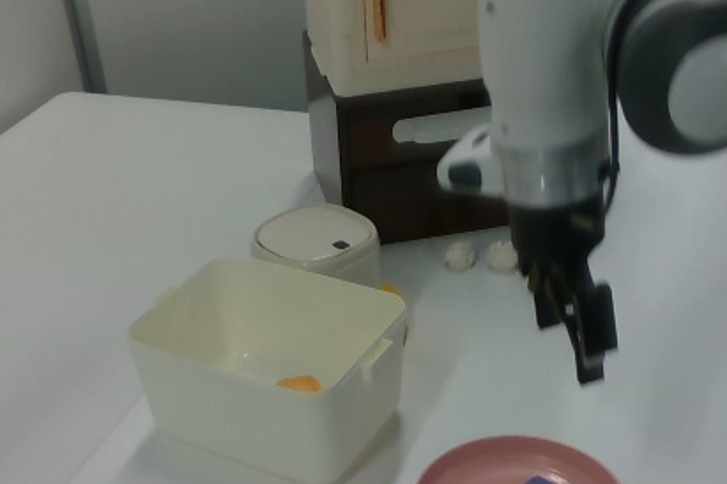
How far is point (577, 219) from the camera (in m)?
0.82
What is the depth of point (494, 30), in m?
0.74
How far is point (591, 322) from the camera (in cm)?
83.3
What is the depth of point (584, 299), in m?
0.82
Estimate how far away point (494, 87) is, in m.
0.77
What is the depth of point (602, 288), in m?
0.83
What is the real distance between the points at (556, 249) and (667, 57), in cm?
20.0
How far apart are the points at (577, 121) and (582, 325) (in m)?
0.16
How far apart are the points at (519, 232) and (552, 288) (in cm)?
5.9
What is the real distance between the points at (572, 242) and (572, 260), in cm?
1.6
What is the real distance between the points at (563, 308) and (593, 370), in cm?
5.8
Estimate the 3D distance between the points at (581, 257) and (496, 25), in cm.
19.8
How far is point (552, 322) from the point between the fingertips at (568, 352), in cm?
4.4
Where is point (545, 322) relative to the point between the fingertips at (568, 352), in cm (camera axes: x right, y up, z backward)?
-1.4, 2.7, -3.2
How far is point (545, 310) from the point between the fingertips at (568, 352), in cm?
4.8
